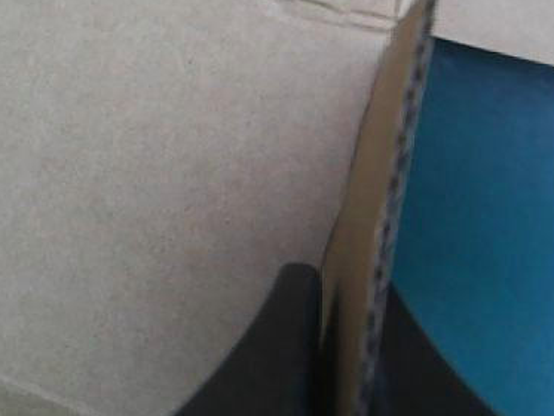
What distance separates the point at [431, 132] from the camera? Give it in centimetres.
That's 17.2 centimetres.

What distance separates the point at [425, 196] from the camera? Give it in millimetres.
Somewhere near 176 millimetres.

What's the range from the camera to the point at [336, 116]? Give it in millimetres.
It's 177 millimetres away.

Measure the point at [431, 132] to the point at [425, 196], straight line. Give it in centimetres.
Around 1.6 centimetres, point to point.

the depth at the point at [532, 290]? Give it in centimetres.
About 17.4 centimetres from the camera.

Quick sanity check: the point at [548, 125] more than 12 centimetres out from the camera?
yes

